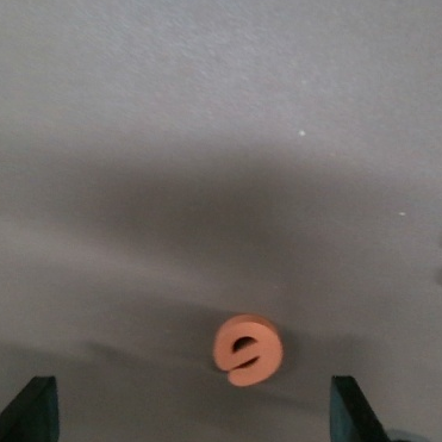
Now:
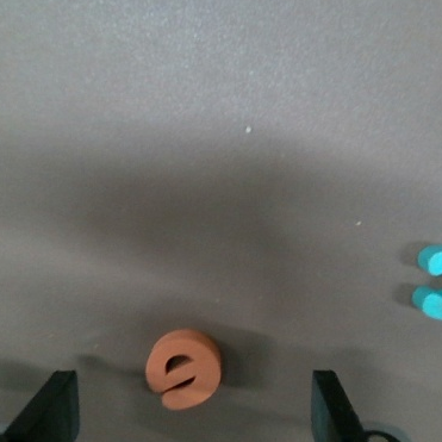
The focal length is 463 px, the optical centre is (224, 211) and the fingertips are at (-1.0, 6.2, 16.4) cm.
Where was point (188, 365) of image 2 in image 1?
[253, 346]
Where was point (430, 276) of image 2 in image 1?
out of view
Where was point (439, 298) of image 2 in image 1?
out of view
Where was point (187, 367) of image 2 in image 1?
[252, 348]
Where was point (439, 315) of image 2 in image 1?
out of view
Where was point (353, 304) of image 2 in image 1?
[398, 288]
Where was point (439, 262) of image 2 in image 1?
out of view
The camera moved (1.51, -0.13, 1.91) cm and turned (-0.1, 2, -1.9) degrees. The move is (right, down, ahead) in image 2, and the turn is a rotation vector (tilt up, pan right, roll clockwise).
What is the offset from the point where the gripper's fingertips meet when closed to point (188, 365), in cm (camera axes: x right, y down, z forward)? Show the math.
In image 1: (253, 346)
Lens distortion: small
With the camera's turn undone = (253, 346) rotated by (0.1, -2, 1.9) degrees = (232, 346)
Disparity in x = 232 - 188 = 44 px
Pixels from centre = 232 - 224 = 8 px
Depth = (focal length × move right - pixels from centre × move ahead) / disparity = (463 × 1.51 - 8 × 1.91) / 44 = (699.13 - 15.28) / 44 = 683.85 / 44 = 15.5 cm
Right of the camera = (x - centre x) × depth / focal length = (188 - 224) × 15.5 / 463 = -1.2 cm
Down from the camera = (y - centre y) × depth / focal length = (365 - 211) × 15.5 / 463 = 5.2 cm
From the fingertips = (right, down, depth) - fingertips = (-1.2, 5.2, 15.5) - (-1.0, 6.2, 16.4) = (-0.2, -1.0, -0.9) cm
Would the fingertips close on that exact spot? maybe
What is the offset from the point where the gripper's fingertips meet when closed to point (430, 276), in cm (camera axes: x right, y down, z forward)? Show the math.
In image 1: out of view, so can't triangulate
Depth by eye ≈ 15.9 cm
Right of the camera = (x - centre x) × depth / focal length = (430 - 224) × 15.9 / 463 = 7.1 cm
Down from the camera = (y - centre y) × depth / focal length = (276 - 211) × 15.9 / 463 = 2.2 cm
From the fingertips = (right, down, depth) - fingertips = (7.1, 2.2, 15.9) - (-1.0, 6.2, 16.4) = (8.1, -4.0, -0.5) cm
Would the fingertips close on that exact spot? no
